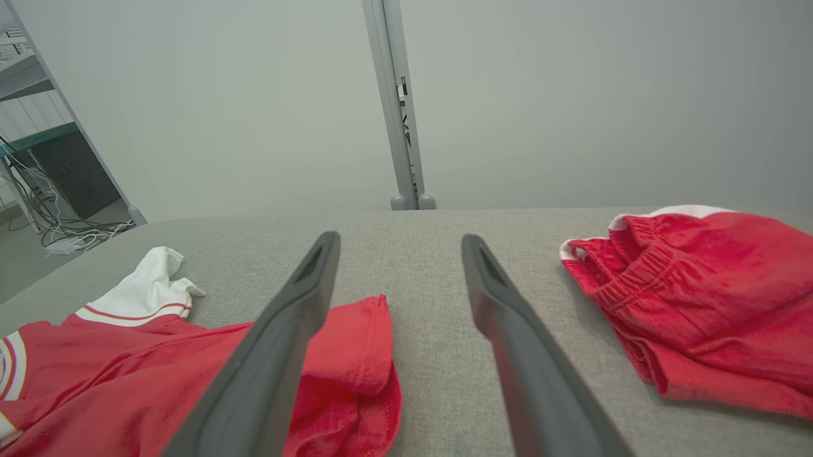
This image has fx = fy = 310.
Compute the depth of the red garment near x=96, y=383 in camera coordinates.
20.3cm

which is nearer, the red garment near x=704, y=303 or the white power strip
the red garment

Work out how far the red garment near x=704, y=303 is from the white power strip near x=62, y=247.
235.6cm

